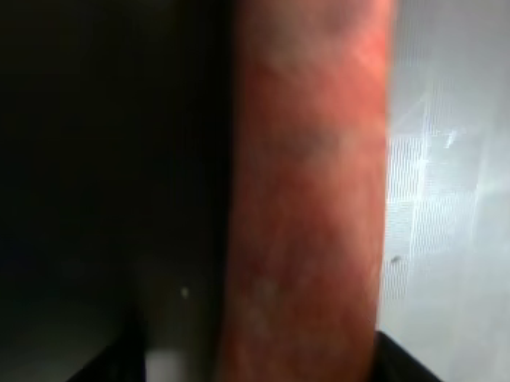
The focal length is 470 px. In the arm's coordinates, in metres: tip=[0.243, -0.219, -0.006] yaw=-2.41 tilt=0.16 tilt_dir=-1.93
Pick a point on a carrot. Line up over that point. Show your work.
Carrot: pixel (314, 15)
Spot straight below the gripper: (244, 356)
Error right in the image ~ 0.009 m
Error up in the image ~ 0.064 m
Image right, in the arm's axes = (cos(yaw), sin(yaw)) = (cos(-2.41), sin(-2.41)) = (-0.744, -0.668)
Image up, in the arm's axes = (-sin(yaw), cos(yaw)) = (0.668, -0.744)
Move = error right * image right + error up * image up = 0.009 * (-0.744, -0.668) + 0.064 * (0.668, -0.744) = (0.036, -0.054) m
Target = tip + move = (0.243, -0.219) + (0.036, -0.054) = (0.279, -0.273) m
Length of the move = sqrt(0.036**2 + (-0.054)**2) = 0.065 m
Lined up before moving (within 0.02 m)? 0.065 >= 0.02, so no
